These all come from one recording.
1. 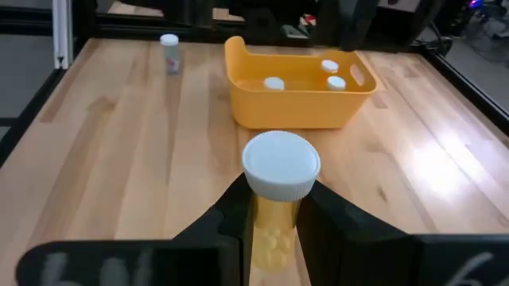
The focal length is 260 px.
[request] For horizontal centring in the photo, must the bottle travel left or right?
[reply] right
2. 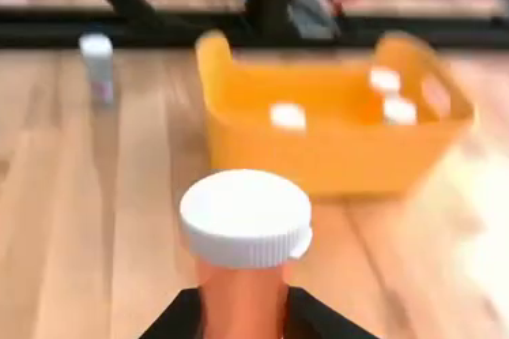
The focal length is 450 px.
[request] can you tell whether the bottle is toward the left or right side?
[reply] left
